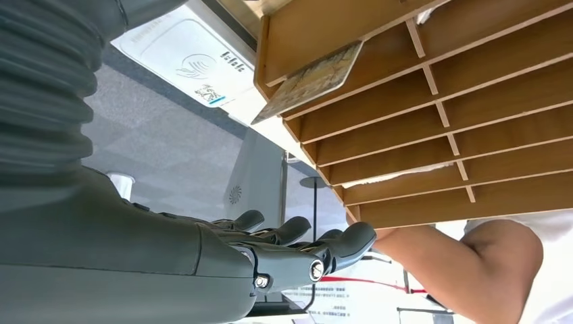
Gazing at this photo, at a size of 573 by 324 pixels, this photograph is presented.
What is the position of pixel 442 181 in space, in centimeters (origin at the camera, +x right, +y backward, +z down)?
(11.6, -21.5, 1.2)

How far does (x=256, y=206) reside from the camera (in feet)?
4.641

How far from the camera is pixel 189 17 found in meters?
0.199

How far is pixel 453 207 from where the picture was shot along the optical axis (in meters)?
0.230

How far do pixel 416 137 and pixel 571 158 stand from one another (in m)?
0.089

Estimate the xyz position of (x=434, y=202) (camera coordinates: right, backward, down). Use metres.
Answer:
(0.123, -0.239, 0.030)

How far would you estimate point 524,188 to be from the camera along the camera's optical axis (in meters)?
0.206

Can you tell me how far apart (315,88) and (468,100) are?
0.109m

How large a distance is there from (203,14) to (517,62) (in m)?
0.192

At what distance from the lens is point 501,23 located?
0.140 m

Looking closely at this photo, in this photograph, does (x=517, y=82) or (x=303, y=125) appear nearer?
(x=517, y=82)

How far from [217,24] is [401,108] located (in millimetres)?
142

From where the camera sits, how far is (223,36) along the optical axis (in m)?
0.215

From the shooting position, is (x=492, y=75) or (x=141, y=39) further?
(x=141, y=39)

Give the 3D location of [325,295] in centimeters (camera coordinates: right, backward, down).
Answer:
(72.2, -529.3, 237.1)

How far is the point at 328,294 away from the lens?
5262 millimetres

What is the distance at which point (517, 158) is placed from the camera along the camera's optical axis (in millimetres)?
192

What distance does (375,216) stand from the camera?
0.876 feet

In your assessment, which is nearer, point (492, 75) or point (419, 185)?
point (492, 75)

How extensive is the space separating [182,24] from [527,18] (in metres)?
0.200
